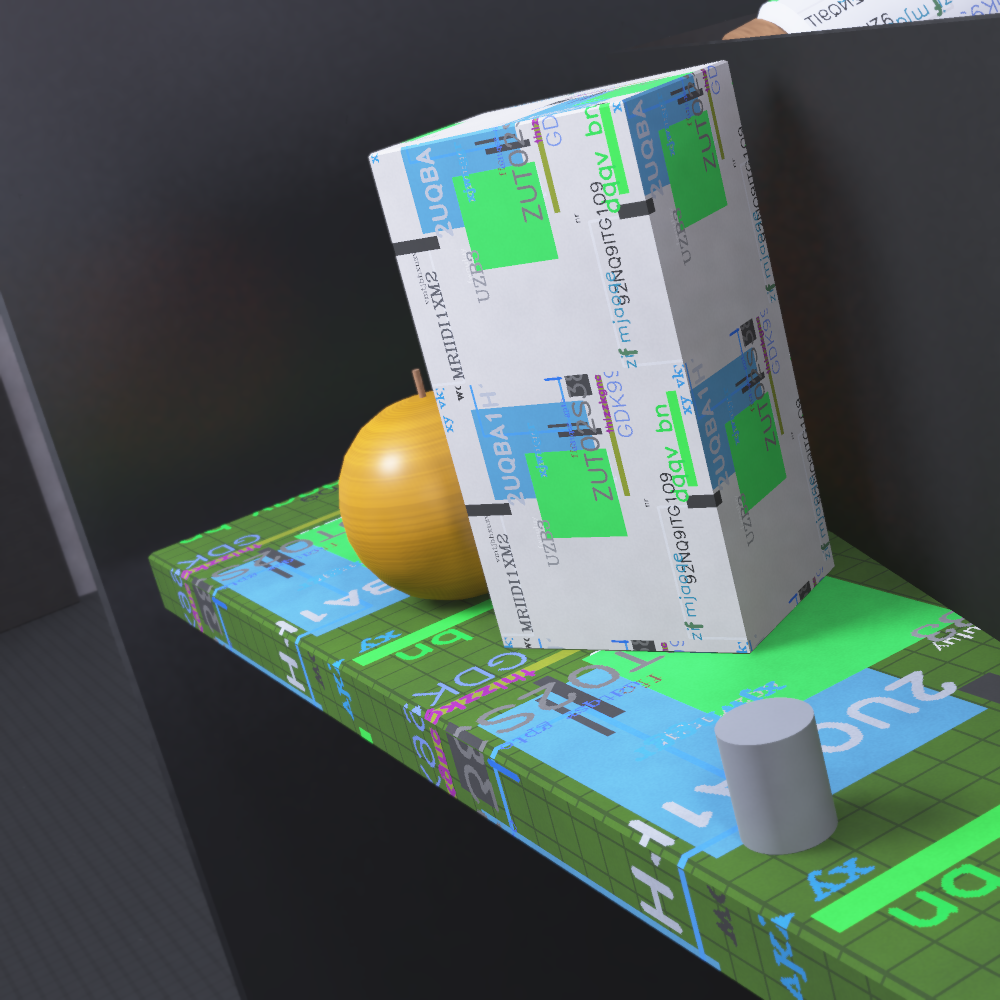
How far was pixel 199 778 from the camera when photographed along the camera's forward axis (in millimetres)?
891

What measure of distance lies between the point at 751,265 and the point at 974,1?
15.6 centimetres

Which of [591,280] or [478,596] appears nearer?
[591,280]

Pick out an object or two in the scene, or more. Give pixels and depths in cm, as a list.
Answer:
- cap (776, 775): 37.6 cm

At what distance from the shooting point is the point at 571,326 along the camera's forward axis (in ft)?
1.588

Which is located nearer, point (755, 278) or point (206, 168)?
point (755, 278)

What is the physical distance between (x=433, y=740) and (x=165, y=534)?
0.384 meters

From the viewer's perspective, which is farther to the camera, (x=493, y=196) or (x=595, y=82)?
(x=595, y=82)

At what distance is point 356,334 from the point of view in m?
0.899

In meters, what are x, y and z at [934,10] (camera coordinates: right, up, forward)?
(0.152, 0.171, 0.577)

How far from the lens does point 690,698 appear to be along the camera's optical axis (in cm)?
47.6

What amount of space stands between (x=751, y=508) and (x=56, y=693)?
2.801 metres

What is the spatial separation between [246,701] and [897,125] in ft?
1.872

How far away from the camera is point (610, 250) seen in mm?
467

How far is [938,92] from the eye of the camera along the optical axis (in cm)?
39.5

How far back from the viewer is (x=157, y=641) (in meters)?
0.869

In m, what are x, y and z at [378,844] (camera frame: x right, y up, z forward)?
(-0.070, -0.198, 0.948)

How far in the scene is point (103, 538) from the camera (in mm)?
848
